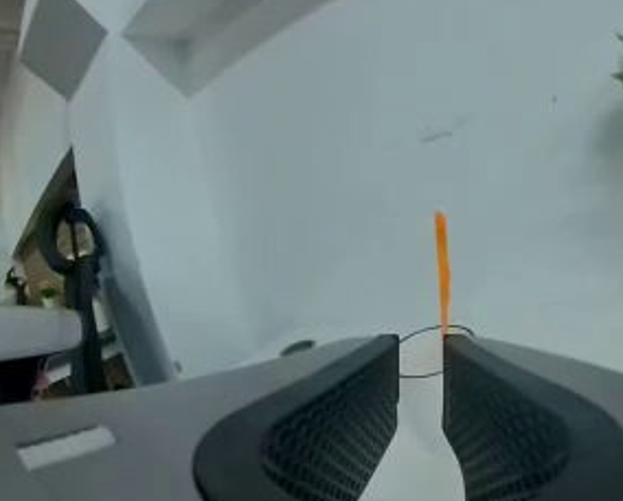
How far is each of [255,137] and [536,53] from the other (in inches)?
20.99

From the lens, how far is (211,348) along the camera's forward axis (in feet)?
2.536

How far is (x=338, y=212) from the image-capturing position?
1.879 ft

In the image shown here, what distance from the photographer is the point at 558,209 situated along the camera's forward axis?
1.132 feet

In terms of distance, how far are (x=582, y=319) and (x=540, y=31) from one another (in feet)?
1.254

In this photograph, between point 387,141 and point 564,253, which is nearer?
point 564,253

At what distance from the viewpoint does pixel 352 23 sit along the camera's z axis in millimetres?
460

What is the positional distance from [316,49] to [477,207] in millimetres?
384

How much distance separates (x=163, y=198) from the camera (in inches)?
28.99

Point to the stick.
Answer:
[444, 266]

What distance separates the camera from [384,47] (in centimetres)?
43.6

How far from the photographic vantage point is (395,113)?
0.455 m

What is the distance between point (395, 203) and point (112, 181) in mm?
607

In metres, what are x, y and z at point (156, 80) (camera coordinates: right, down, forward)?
(-0.387, -0.376, 0.731)

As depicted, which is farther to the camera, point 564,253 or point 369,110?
point 369,110

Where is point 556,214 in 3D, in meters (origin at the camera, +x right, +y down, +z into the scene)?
(0.311, -0.036, 0.349)

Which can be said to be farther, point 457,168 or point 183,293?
point 183,293

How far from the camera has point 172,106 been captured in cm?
75.8
